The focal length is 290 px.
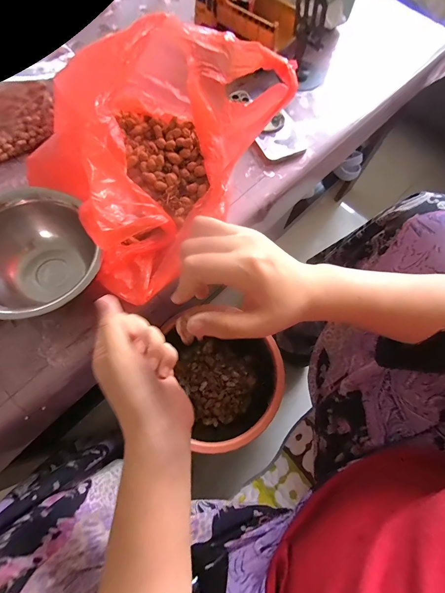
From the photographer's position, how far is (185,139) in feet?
1.432

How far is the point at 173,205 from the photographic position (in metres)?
0.411

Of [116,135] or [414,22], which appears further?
[414,22]

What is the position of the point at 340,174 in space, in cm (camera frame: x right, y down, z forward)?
(34.4, -35.6, 84.3)

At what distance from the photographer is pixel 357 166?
0.822 meters

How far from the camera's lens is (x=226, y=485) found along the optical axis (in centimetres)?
68.4

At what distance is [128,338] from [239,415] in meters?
0.486

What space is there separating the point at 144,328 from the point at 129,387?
0.219 ft

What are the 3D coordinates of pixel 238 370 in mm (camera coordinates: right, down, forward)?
(38, 174, 684)

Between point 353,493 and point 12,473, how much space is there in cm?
50.4

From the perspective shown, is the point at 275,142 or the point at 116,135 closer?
the point at 116,135

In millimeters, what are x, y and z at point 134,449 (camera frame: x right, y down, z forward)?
(-64, 112, 212)

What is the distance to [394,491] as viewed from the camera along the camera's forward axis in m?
0.290

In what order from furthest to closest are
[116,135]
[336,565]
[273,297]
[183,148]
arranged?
[183,148] → [116,135] → [336,565] → [273,297]

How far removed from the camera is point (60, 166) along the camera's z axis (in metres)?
0.337

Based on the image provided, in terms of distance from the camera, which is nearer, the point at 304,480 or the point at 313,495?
the point at 313,495

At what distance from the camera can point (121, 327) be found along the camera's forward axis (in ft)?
0.786

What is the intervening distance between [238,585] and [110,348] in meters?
0.277

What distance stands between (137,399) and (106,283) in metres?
0.172

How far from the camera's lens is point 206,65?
1.321 feet

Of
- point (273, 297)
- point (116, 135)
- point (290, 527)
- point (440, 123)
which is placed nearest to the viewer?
point (273, 297)

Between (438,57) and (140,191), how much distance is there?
2.612 ft

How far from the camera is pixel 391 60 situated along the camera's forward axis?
2.401 feet
